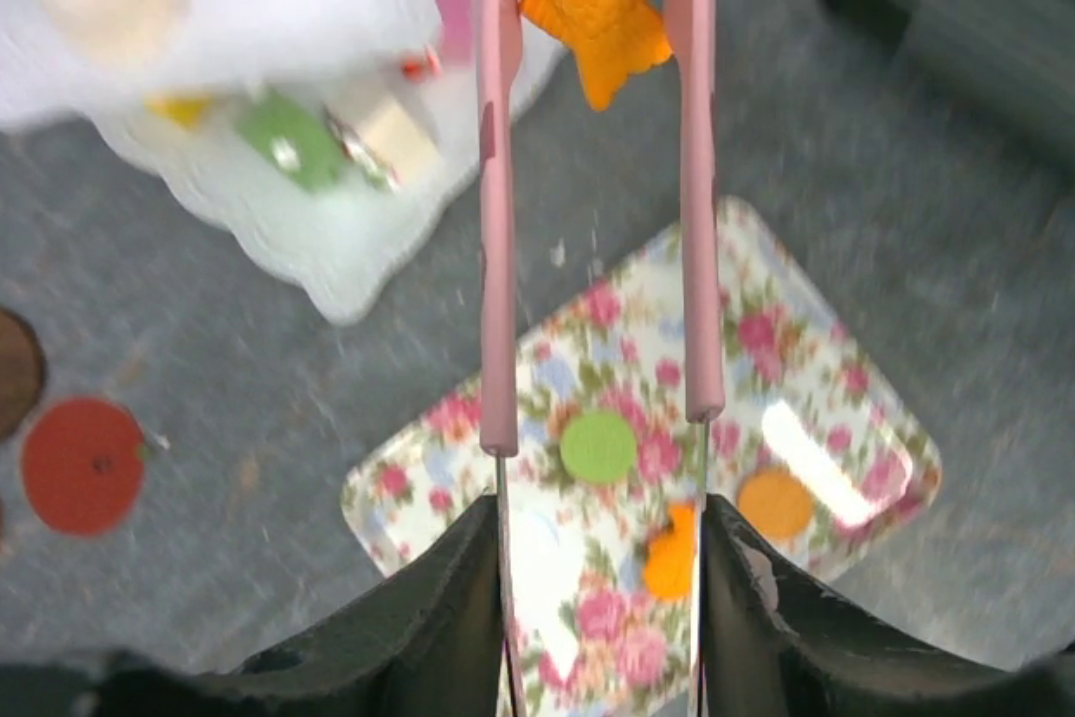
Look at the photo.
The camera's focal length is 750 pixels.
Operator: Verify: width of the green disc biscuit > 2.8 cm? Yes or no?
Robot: Yes
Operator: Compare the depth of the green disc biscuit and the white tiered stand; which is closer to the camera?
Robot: The white tiered stand
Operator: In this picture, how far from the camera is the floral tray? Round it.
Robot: 44 cm
